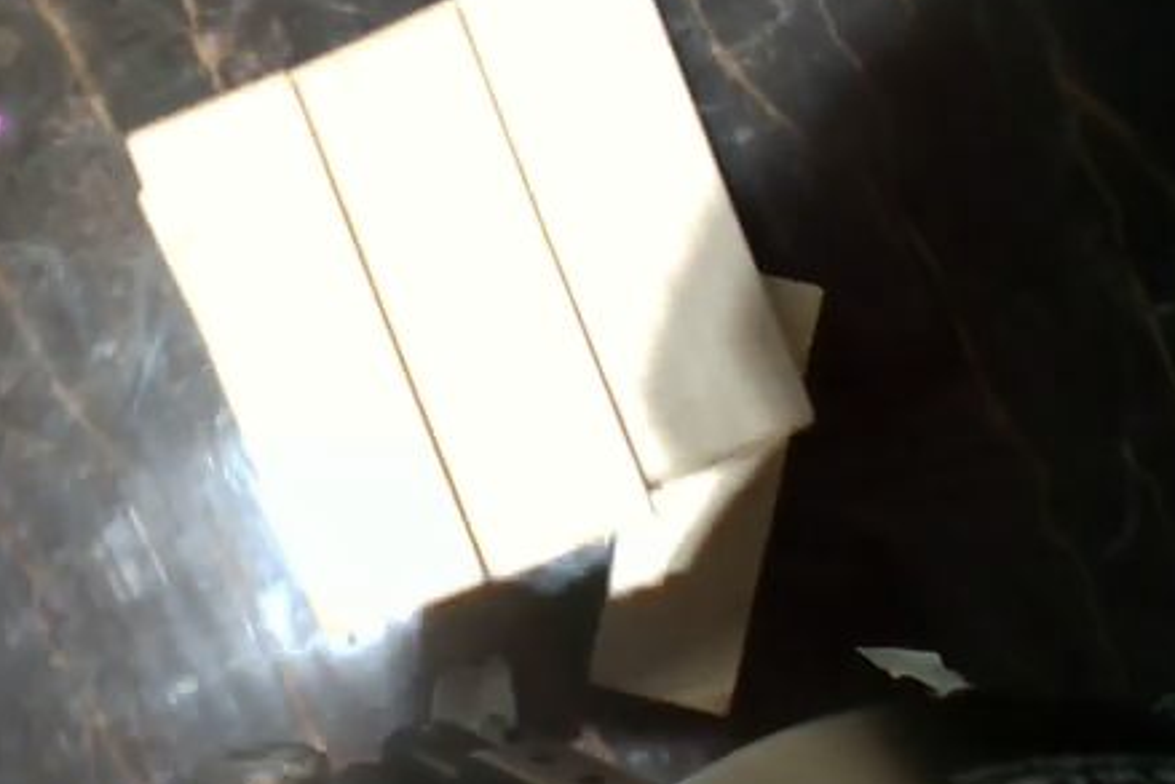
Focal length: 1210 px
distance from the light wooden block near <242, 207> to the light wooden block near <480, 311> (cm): 3.7
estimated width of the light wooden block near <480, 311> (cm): 2.4
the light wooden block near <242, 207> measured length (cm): 7.7
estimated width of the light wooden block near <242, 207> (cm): 2.4
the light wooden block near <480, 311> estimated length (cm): 7.6
